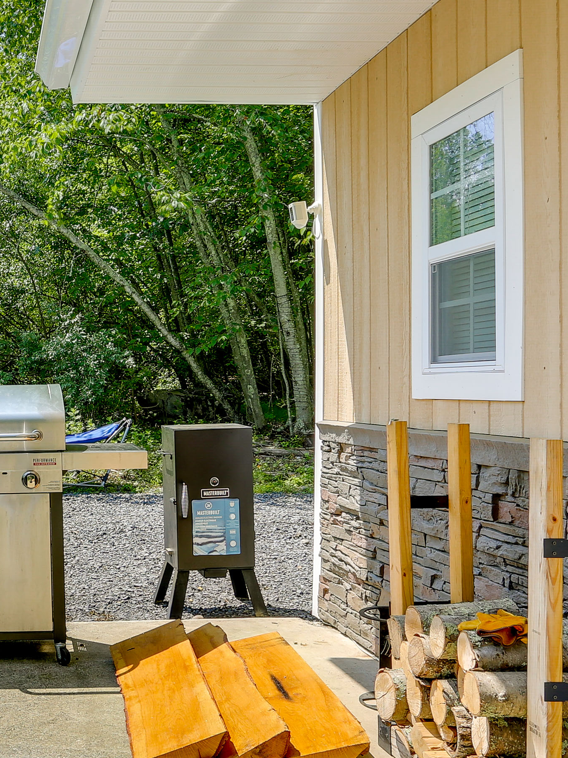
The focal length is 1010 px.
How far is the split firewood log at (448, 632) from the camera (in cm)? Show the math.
Opposite edges: (404, 622), (517, 612)
True size ≈ 32.8 cm
Size in the image = √((517 - 404)² + (622 - 612)²) = 113 px
Depth = focal length · true size / size in the image = 1010 · 32.8 / 113 = 293.2 cm
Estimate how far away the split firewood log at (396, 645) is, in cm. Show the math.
Opposite edges: (394, 616), (400, 667)
True size ≈ 16.7 cm
Size in the image = √((400 - 394)² + (667 - 616)²) = 51 px
Depth = focal length · true size / size in the image = 1010 · 16.7 / 51 = 330.7 cm
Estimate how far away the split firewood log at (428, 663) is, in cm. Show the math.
Opposite edges: (404, 659), (456, 659)
True size ≈ 14.9 cm
Size in the image = 456 - 404 = 52 px
Depth = focal length · true size / size in the image = 1010 · 14.9 / 52 = 289.4 cm
